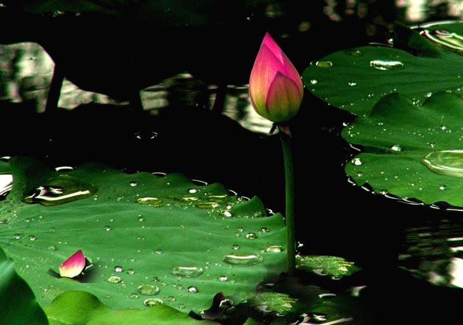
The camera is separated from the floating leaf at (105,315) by 92.7 cm.
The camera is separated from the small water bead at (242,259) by 107.3 cm.
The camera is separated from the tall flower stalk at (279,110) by 100.8 cm.
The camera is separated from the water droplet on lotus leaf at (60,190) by 122.5 cm.
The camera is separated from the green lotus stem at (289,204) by 105.9 cm.
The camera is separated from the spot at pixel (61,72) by 161.6 cm.
